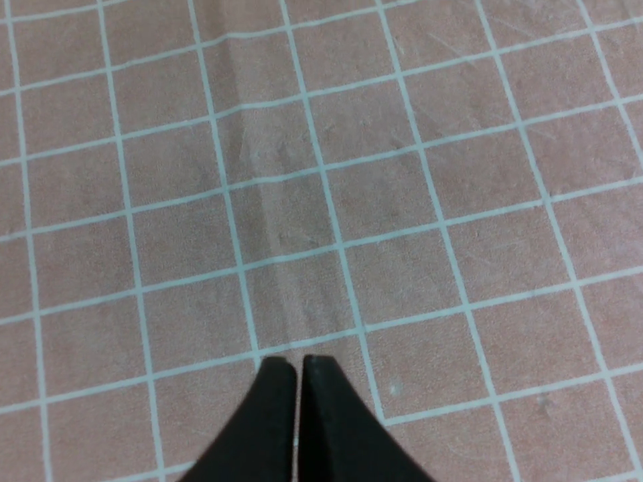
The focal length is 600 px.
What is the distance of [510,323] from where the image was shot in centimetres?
26.8

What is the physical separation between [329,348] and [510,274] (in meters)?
0.087

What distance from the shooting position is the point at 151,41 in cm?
31.0

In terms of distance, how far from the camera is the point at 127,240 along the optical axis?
0.282m

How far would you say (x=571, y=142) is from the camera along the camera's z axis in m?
0.291

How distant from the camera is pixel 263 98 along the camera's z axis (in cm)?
30.0

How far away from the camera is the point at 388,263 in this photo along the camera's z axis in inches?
10.88

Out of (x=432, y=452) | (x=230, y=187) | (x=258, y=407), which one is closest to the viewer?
(x=258, y=407)

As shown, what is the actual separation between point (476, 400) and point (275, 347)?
0.088 meters

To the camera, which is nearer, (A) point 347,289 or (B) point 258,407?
(B) point 258,407

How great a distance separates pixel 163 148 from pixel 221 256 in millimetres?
63

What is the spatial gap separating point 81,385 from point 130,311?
1.51 inches

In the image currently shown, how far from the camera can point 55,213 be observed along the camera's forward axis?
28.6cm

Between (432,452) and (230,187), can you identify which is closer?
(432,452)

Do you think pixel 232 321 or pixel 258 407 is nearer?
pixel 258 407

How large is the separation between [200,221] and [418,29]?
0.146 m

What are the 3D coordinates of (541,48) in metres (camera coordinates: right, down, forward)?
(0.107, -0.094, 0.305)

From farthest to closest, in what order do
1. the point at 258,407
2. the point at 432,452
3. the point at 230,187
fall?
1. the point at 230,187
2. the point at 432,452
3. the point at 258,407

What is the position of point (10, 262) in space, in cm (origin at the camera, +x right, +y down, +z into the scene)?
(-14.7, 1.0, 27.9)

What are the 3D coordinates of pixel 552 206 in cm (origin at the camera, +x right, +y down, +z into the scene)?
(10.4, -1.6, 28.3)

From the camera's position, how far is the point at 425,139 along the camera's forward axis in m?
0.293

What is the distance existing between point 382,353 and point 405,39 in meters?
0.157

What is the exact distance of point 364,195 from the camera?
285mm
